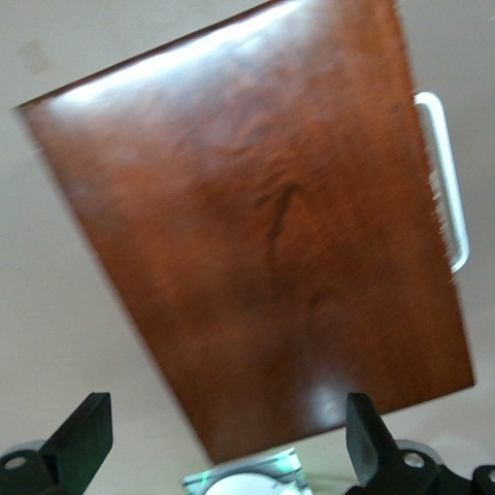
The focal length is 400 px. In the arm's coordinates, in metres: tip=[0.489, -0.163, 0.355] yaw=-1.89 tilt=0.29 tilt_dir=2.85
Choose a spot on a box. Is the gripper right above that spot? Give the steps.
Box: at (262, 237)
Spot straight below the gripper: (238, 261)
Offset right in the picture ≈ 0.018 m
Offset up in the picture ≈ 0.019 m
Picture right, in the arm's axes = (cos(yaw), sin(yaw)) = (cos(-1.89), sin(-1.89)) = (-0.314, -0.949)
Picture up, in the arm's axes = (-sin(yaw), cos(yaw)) = (0.949, -0.314)
Move = offset right × picture right + offset up × picture up = 0.018 × (-0.314, -0.949) + 0.019 × (0.949, -0.314) = (0.012, -0.023) m
Goal = tip + move = (0.489, -0.163) + (0.012, -0.023) = (0.501, -0.186) m
Distance to move = √(0.012² + (-0.023)²) = 0.026 m
Lined up (within 0.02 m)? 0.026 ≥ 0.02, so no
